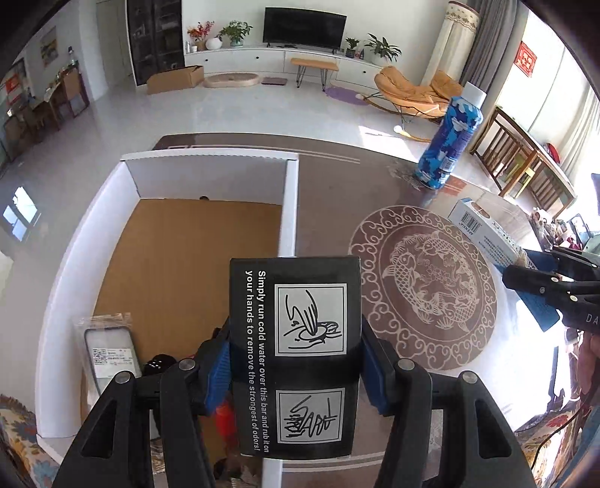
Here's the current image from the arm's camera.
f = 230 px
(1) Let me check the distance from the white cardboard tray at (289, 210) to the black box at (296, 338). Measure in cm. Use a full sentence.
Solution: The distance from the white cardboard tray at (289, 210) to the black box at (296, 338) is 16.6 centimetres.
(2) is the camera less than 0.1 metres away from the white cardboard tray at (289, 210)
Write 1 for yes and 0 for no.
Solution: 0
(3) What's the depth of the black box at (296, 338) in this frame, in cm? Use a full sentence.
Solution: Seen from the camera, the black box at (296, 338) lies at a depth of 9.4 centimetres.
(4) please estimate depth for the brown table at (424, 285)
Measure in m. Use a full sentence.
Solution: Relative to the camera, the brown table at (424, 285) sits at a depth of 0.351 metres.
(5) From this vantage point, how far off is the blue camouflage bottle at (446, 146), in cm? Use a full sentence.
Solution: The distance between the lens and the blue camouflage bottle at (446, 146) is 38.8 centimetres.
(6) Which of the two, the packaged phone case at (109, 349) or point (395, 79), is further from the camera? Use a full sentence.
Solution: As for the packaged phone case at (109, 349) and point (395, 79), the farther away is point (395, 79).
